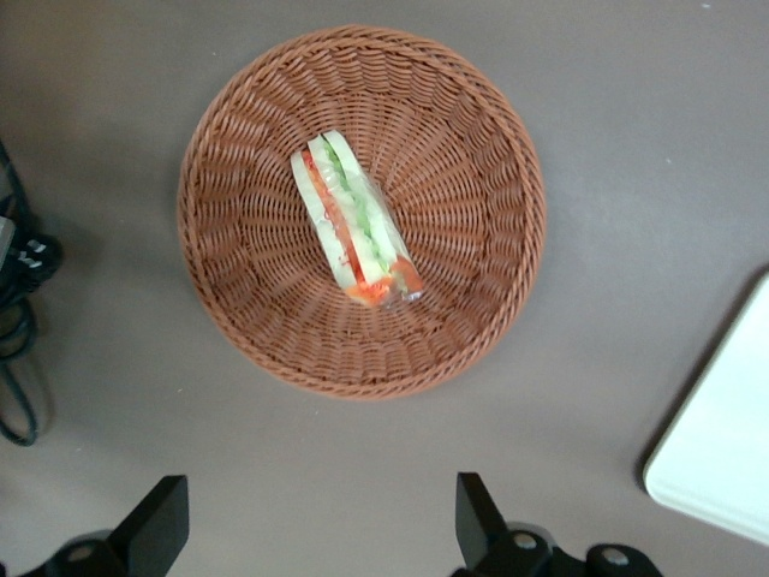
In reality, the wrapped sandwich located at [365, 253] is 5.1 cm wide.
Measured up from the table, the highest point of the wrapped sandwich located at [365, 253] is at 13.2 cm.
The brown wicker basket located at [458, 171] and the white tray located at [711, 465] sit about 38.4 cm from each other.
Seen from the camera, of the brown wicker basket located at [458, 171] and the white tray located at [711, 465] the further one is the white tray.
